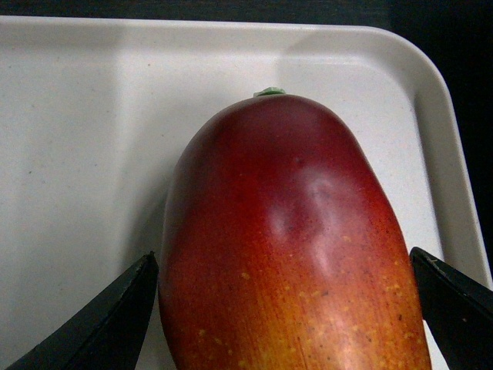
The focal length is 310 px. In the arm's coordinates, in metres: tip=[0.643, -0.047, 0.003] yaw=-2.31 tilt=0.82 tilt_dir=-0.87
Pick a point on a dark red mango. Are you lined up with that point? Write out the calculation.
Dark red mango: at (293, 247)
Going straight down, the gripper lands at: (281, 261)
Error right in the picture ≈ -0.005 m (measured parallel to the ground, though from here the point appears right of the landing spot)
Error up in the picture ≈ 0.001 m
Picture right, in the arm's axes = (cos(yaw), sin(yaw)) = (cos(-2.31), sin(-2.31)) = (-0.674, -0.739)
Picture up, in the arm's axes = (-sin(yaw), cos(yaw)) = (0.739, -0.674)
Move = error right × picture right + error up × picture up = -0.005 × (-0.674, -0.739) + 0.001 × (0.739, -0.674) = (0.004, 0.003) m
New position = tip + move = (0.643, -0.047) + (0.004, 0.003) = (0.647, -0.044) m
Length of the move = √(0.004² + 0.003²) = 0.005 m
Lined up (within 0.02 m)? 0.005 < 0.02, so yes
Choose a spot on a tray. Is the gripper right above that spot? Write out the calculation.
Tray: at (78, 116)
Going straight down, the gripper lands at: (281, 261)
Error right in the picture ≈ -0.075 m
Error up in the picture ≈ 0.059 m
Picture right, in the arm's axes = (cos(yaw), sin(yaw)) = (cos(-2.31), sin(-2.31)) = (-0.674, -0.739)
Picture up, in the arm's axes = (-sin(yaw), cos(yaw)) = (0.739, -0.674)
Move = error right × picture right + error up × picture up = -0.075 × (-0.674, -0.739) + 0.059 × (0.739, -0.674) = (0.094, 0.016) m
New position = tip + move = (0.643, -0.047) + (0.094, 0.016) = (0.737, -0.031) m
Length of the move = √(0.094² + 0.016²) = 0.095 m
Lined up (within 0.02 m)? 0.095 ≥ 0.02, so no
